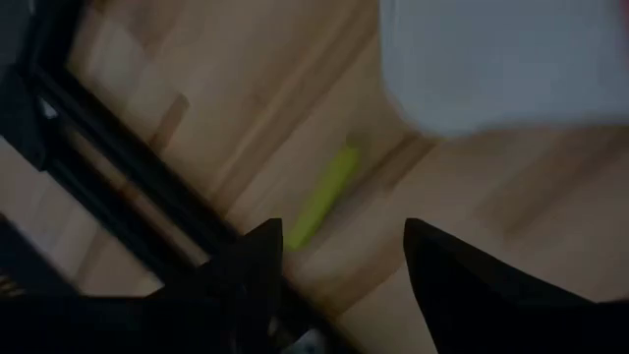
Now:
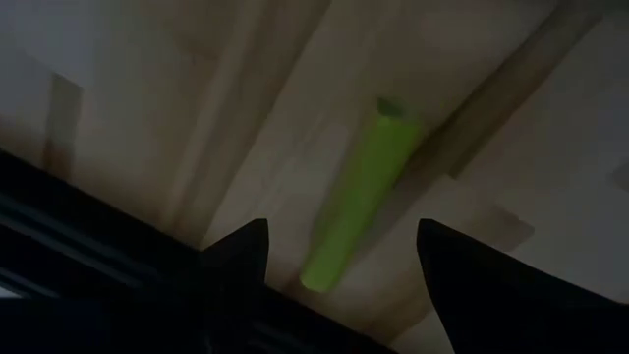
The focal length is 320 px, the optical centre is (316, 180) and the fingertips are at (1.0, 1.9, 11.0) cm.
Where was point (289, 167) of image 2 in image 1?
[294, 170]
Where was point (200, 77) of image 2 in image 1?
[254, 111]
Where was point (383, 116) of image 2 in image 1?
[346, 147]
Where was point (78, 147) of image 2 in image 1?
[171, 141]
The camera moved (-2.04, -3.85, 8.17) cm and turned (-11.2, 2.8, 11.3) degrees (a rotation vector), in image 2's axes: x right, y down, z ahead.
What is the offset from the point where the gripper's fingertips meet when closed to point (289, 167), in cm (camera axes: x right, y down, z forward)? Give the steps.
In image 1: (294, 170)
Lens distortion: small
Corrected for the turn = (294, 170) rotated by (11.2, -2.8, -11.3) degrees = (270, 113)
Parallax in y = 113 - 167 = -54 px
Pixels from centre = 113 - 180 = -67 px
Depth = (focal length × move down - pixels from centre × move ahead) / parallax = (320 × (-3.85) - (-67) × 8.17) / (-54) = (-1232 - (-547.39)) / (-54) = -684.61 / (-54) = 12.7 cm
Right of the camera = (x - centre x) × depth / focal length = (289 - 316) × 12.7 / 320 = -1.1 cm
Down from the camera = (y - centre y) × depth / focal length = (167 - 180) × 12.7 / 320 = -0.5 cm
Offset = (right, down, depth) - fingertips = (-1.1, -0.5, 12.7) - (1.0, 1.9, 11.0) = (-2.1, -2.4, 1.7) cm
Would the fingertips close on that exact spot? no
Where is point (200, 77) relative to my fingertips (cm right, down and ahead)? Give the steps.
In image 1: (254, 111)
Lens distortion: small, but there's too little parallax to triangulate reliably
Depth ≈ 11.4 cm
Right of the camera = (x - centre x) × depth / focal length = (200 - 316) × 11.4 / 320 = -4.1 cm
Down from the camera = (y - centre y) × depth / focal length = (77 - 180) × 11.4 / 320 = -3.7 cm
Offset = (right, down, depth) - fingertips = (-4.1, -3.7, 11.4) - (1.0, 1.9, 11.0) = (-5.1, -5.6, 0.4) cm
Would the fingertips close on that exact spot? no
